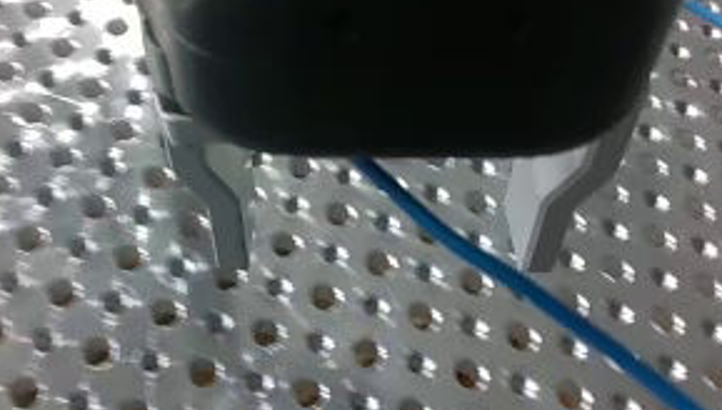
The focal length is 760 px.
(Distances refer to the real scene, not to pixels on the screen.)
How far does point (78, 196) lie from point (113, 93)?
0.040 meters

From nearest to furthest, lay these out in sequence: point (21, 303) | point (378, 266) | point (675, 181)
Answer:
point (21, 303) → point (378, 266) → point (675, 181)

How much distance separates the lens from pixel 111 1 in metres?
0.264

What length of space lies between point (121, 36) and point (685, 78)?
0.662ft

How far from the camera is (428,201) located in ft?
0.781

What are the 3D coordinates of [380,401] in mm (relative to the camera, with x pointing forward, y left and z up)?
(201, -5, -52)

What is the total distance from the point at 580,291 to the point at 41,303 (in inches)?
6.05

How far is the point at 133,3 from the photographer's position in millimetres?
265

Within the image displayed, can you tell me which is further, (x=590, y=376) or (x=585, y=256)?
(x=585, y=256)

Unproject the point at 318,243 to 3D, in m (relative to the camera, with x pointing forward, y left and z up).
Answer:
(0.224, 0.013, -0.011)

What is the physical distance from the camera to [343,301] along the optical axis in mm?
215

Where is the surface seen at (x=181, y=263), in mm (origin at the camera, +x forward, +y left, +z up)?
(215, 51, -17)

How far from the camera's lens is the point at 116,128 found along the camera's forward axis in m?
0.236

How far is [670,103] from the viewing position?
27.3cm

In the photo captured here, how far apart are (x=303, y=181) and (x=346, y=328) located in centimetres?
5.0

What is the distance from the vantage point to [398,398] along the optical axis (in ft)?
0.664

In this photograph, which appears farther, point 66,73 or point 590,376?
point 66,73

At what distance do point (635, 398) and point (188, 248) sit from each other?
132mm

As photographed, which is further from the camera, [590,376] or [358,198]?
[358,198]

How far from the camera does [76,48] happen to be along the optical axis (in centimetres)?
25.1

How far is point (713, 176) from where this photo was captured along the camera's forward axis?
0.258 meters

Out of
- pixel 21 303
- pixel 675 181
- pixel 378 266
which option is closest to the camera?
pixel 21 303
